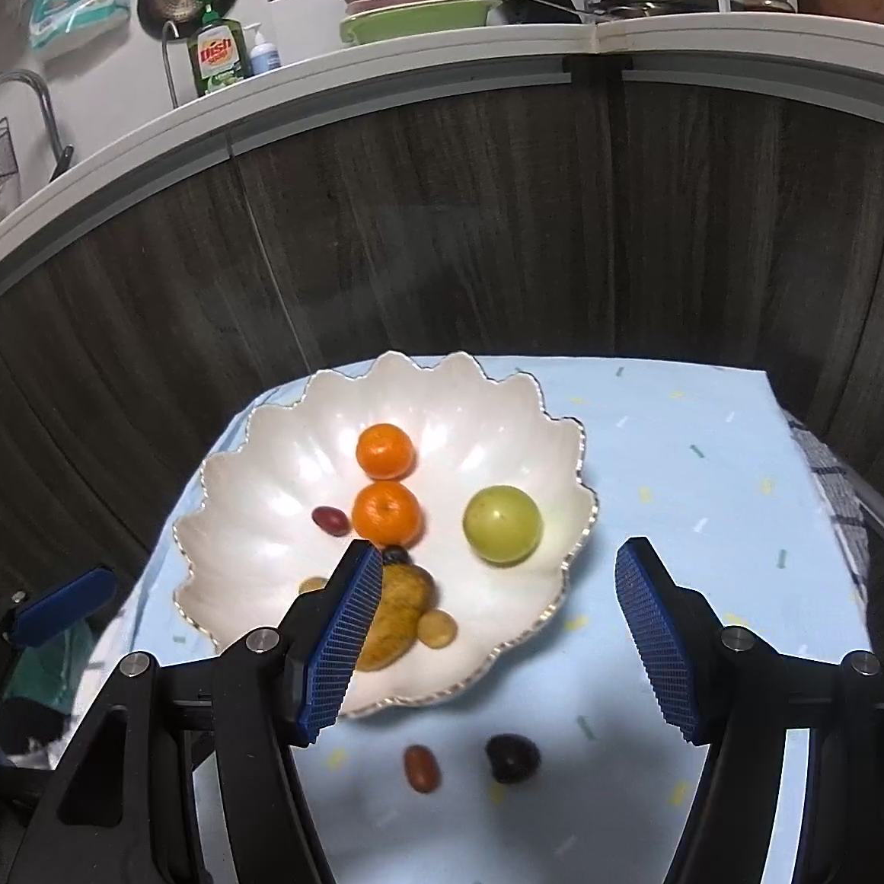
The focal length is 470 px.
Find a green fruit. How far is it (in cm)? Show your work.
Position in the image: (501, 522)
Opposite edges: (473, 496), (531, 553)
Apparent size = sqrt((531 - 473)**2 + (553 - 496)**2) = 81 px
Real size ~ 4.9 cm
Distance from the camera = focal length * real size / apparent size = 470 * 4.9 / 81 = 28.4 cm
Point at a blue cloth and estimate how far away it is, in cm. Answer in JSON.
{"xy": [696, 464], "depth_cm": 34.0}
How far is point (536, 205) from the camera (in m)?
0.541
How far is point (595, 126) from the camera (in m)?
0.499
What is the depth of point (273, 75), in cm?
32.0
